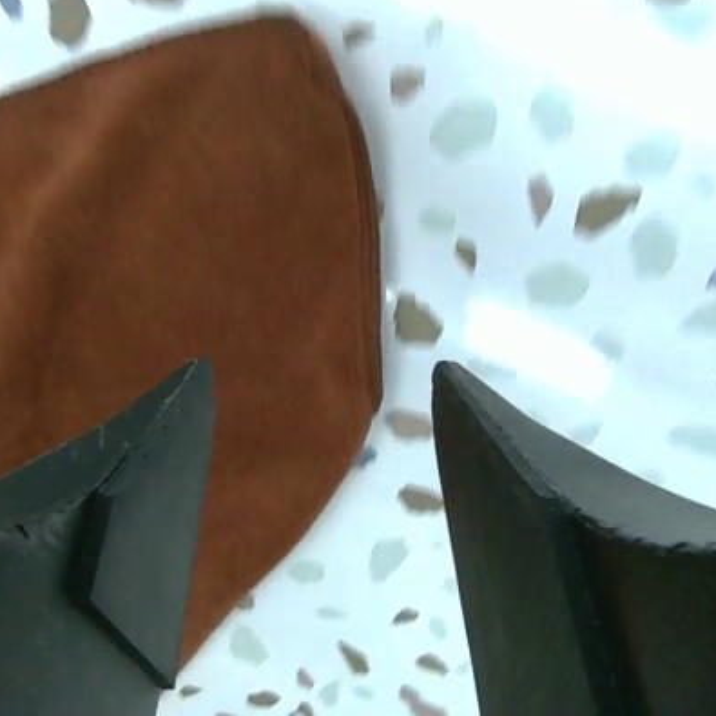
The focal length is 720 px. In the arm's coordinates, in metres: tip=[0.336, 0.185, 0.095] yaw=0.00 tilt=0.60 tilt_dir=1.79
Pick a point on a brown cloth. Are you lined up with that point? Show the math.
Brown cloth: pixel (29, 252)
Going straight down, the gripper lands at: (361, 275)
Gap right in the image ≈ -0.113 m
Gap up in the image ≈ 0.003 m
Image right, in the arm's axes = (cos(yaw), sin(yaw)) = (cos(0.00), sin(0.00)) = (1.000, 0.000)
Image up, in the arm's axes = (-sin(yaw), cos(yaw)) = (0.000, 1.000)
Move = gap right * image right + gap up * image up = -0.113 * (1.000, 0.000) + 0.003 * (0.000, 1.000) = (-0.113, 0.003) m
New position = tip + move = (0.336, 0.185) + (-0.113, 0.003) = (0.223, 0.188) m
Length of the move = sqrt((-0.113)^2 + 0.003^2) = 0.113 m
Lined up (within 0.02 m)? 0.113 >= 0.02, so no
